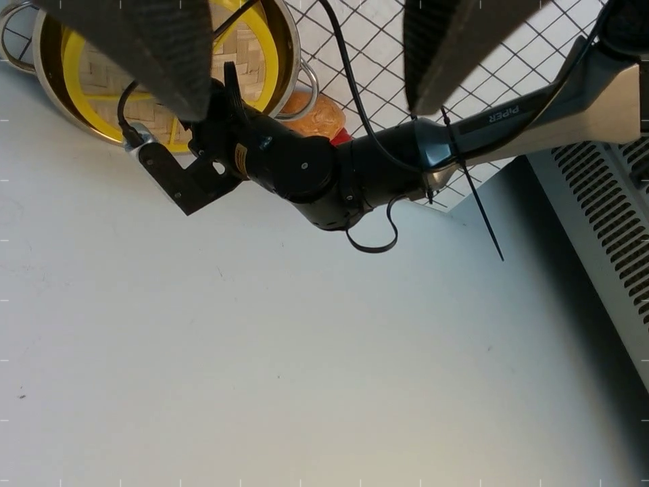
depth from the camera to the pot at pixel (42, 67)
about 57 cm
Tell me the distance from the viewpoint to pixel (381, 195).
about 45 cm
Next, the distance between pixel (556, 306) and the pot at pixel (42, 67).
about 93 cm
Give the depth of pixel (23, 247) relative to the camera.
about 53 cm
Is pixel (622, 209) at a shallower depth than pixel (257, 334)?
no
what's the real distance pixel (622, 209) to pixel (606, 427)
about 38 cm
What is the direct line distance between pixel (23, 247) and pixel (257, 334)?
about 23 cm
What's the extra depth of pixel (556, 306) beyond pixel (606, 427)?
about 16 cm
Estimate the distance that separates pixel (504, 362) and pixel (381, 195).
about 54 cm
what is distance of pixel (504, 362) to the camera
about 89 cm
